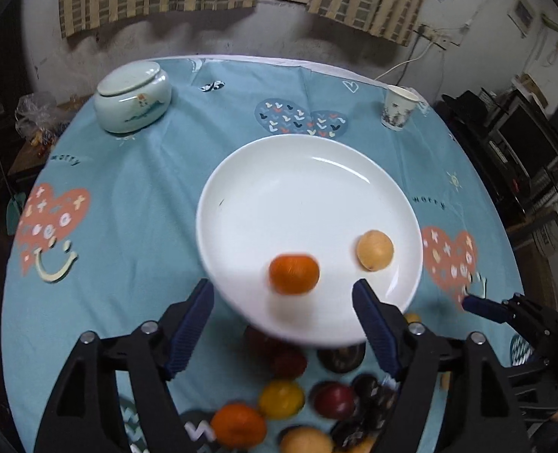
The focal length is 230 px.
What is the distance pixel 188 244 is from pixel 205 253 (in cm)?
4.3

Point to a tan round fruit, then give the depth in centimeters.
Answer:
(374, 250), 22.5 centimeters

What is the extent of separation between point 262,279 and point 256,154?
147 millimetres

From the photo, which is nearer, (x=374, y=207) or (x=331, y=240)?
(x=331, y=240)

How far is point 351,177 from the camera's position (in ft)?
0.981

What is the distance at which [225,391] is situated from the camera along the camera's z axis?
0.546ft

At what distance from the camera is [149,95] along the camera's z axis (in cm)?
25.9

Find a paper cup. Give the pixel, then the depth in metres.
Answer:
(399, 107), 0.365 metres

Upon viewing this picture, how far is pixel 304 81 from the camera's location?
0.426m

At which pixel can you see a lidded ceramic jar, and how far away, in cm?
(131, 96), 24.1 cm

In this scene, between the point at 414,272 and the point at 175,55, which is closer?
the point at 414,272

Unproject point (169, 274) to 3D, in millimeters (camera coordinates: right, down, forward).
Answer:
(-108, 48, 209)

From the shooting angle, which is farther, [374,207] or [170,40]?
[170,40]

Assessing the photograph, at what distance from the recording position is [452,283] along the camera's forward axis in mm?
260

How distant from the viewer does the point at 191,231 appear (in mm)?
233

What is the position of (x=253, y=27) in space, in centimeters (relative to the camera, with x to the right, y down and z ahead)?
(-11.0, -81.6, 69.2)

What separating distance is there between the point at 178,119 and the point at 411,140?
1.452 ft

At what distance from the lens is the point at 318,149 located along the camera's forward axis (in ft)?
0.973

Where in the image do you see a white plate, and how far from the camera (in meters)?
(305, 177), 0.290 meters

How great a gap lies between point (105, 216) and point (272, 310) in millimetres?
217

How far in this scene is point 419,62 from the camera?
2.587 ft
